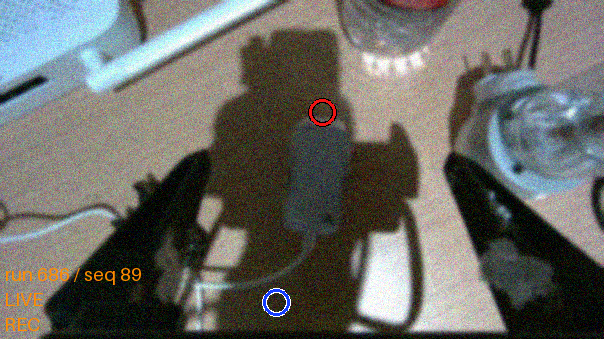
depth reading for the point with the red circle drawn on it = 20.0cm
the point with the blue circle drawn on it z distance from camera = 19.3cm
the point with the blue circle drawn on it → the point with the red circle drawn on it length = 12.6cm
